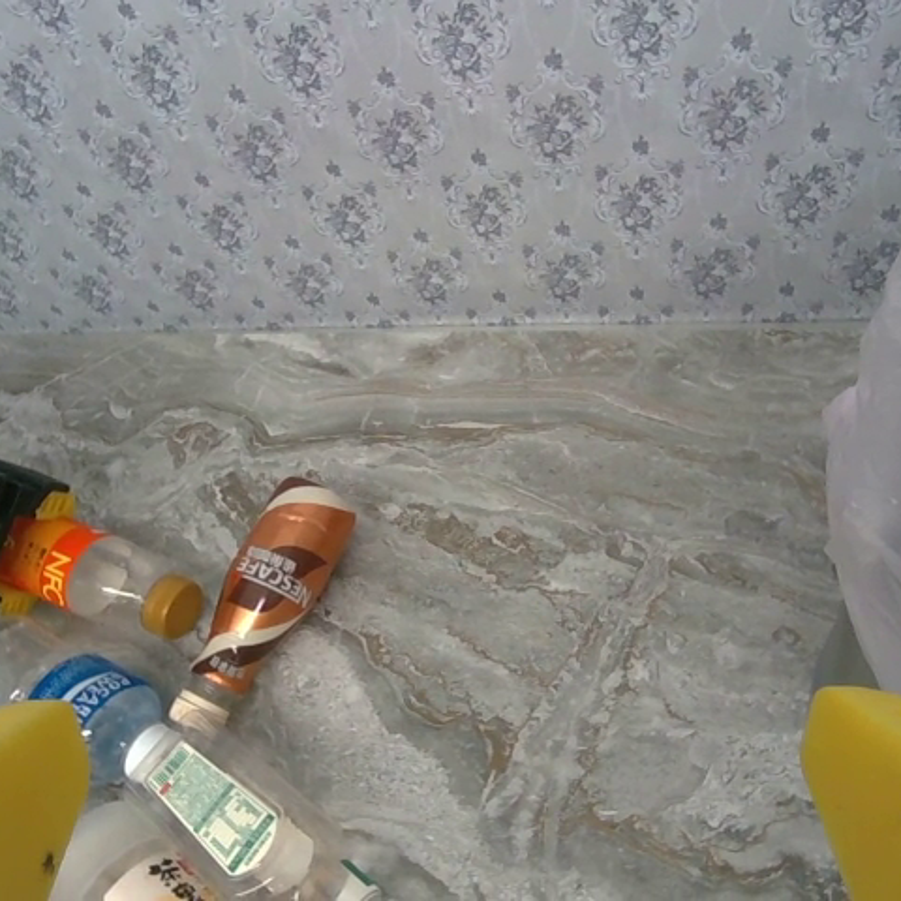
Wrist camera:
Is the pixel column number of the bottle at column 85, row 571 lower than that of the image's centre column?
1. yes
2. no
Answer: 1. yes
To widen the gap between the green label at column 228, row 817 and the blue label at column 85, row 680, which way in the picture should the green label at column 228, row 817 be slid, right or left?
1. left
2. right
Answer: 2. right
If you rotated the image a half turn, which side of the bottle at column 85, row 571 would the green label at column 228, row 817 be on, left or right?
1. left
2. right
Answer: 1. left
